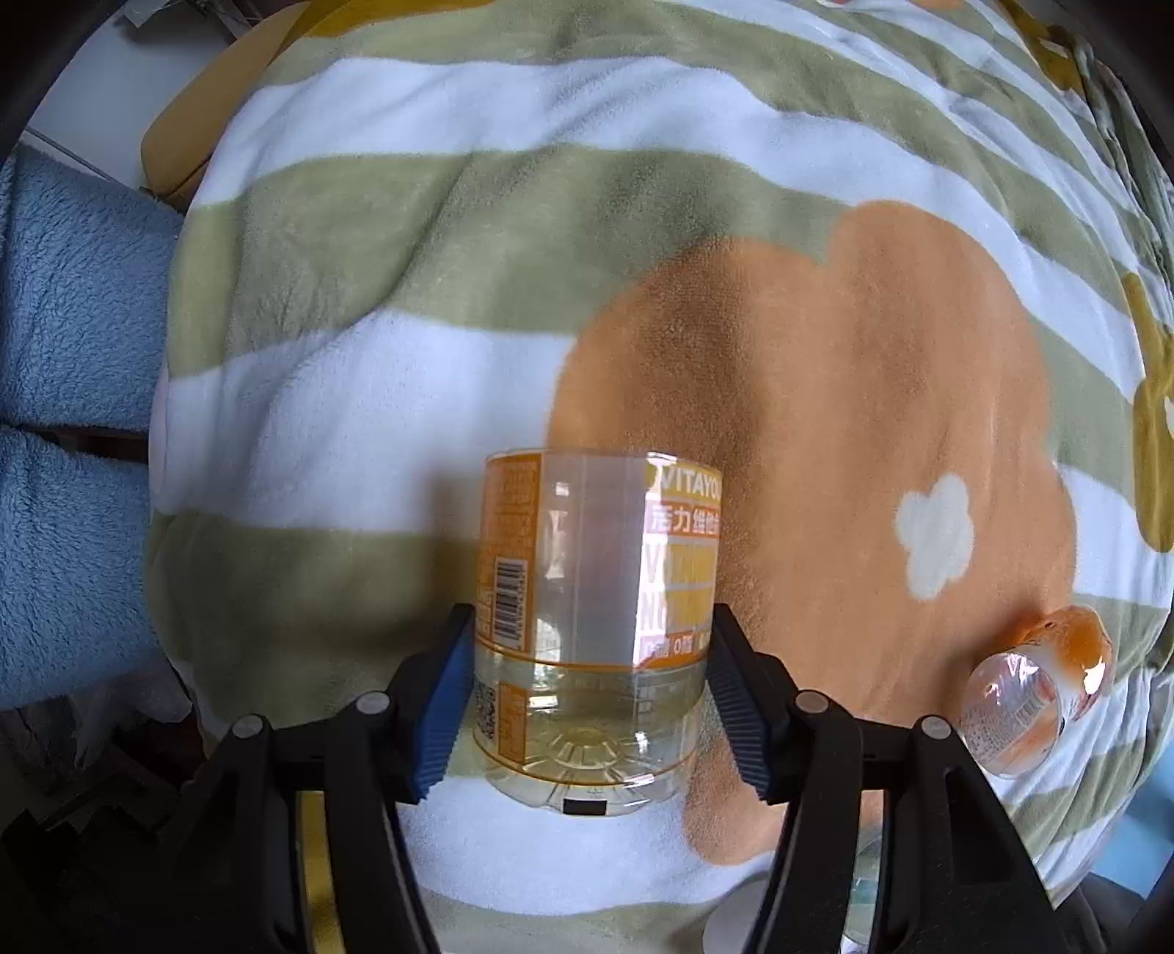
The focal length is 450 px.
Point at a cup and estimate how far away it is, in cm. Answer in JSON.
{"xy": [595, 632], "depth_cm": 8.2}
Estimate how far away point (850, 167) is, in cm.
12.4
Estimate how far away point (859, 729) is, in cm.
6.5
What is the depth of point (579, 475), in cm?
8.4
